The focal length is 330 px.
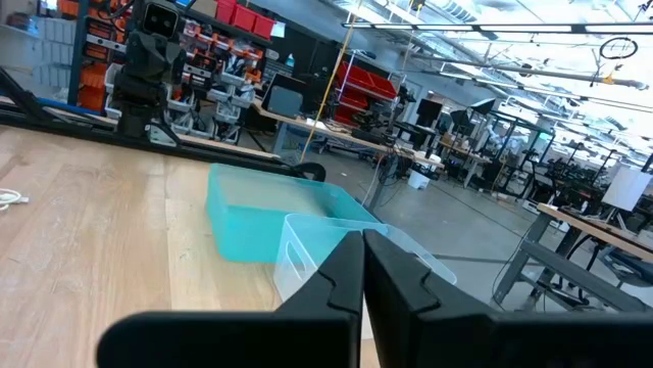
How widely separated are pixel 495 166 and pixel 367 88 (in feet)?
9.062

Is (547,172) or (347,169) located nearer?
(347,169)

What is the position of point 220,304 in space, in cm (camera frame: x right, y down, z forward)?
(-11.2, 12.4, 34.5)

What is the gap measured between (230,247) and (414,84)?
585.7 centimetres

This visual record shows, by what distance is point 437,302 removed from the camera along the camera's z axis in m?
0.060

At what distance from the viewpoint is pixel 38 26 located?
2415mm

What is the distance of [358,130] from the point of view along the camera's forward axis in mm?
2806

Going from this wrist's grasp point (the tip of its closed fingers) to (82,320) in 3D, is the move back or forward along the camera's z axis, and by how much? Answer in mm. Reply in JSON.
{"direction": "forward", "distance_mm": 163}

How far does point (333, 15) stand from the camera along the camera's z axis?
4985 millimetres

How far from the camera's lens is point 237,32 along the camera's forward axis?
2.318 metres

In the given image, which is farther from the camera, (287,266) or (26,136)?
(26,136)

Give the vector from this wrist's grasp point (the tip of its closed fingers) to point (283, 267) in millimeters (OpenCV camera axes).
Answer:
(-63, 78, 281)

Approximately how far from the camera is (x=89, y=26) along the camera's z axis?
2251 mm

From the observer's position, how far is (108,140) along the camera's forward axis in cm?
62.9

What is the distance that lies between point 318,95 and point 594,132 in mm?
4998

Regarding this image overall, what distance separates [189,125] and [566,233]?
3.325m

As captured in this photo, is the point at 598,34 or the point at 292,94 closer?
the point at 292,94

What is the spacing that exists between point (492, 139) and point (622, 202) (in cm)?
372.6

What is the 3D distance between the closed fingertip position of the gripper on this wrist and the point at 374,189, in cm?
331.6

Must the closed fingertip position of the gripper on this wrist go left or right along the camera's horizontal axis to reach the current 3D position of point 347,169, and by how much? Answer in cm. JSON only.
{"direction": "right", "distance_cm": 29.3}

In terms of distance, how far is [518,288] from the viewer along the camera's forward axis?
3065 mm

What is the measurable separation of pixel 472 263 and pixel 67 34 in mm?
4000

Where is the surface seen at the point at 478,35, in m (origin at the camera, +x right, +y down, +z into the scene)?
(2.400, -2.390, 5.226)

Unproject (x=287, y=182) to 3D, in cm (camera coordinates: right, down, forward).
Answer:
(-7.3, -0.6, 60.5)

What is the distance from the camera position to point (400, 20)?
5.419 meters

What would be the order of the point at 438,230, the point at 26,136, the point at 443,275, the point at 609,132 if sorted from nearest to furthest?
the point at 443,275, the point at 26,136, the point at 438,230, the point at 609,132

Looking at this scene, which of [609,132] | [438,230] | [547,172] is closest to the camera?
[438,230]
